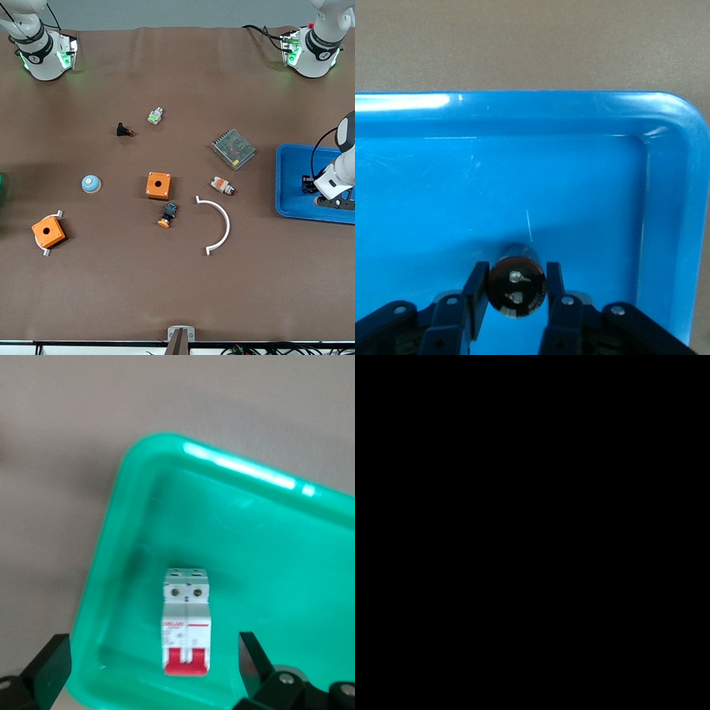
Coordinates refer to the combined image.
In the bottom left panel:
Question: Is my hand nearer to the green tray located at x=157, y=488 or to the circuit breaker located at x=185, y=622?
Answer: The circuit breaker

